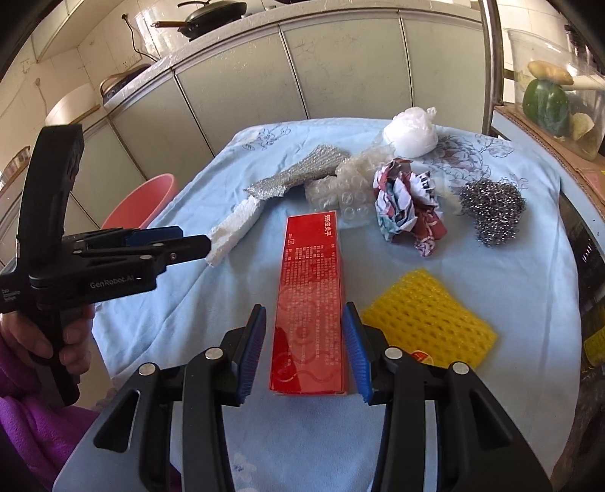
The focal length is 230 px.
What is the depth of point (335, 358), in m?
0.11
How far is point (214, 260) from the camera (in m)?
0.21
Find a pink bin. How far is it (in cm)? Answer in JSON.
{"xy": [150, 198], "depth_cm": 43.7}
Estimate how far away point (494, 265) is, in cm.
13.7
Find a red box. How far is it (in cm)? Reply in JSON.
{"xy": [309, 361], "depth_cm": 11.4}
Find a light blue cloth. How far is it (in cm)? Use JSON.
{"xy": [286, 443], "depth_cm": 10.3}
